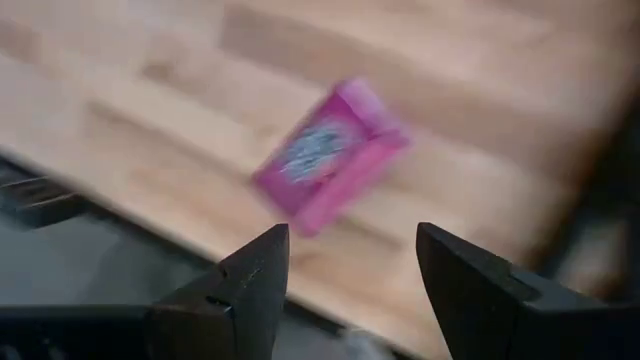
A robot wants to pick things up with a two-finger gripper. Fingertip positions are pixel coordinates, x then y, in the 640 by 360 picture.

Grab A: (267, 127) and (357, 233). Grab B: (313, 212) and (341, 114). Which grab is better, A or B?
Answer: A

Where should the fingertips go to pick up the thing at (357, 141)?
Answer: [[290, 119], [375, 200]]

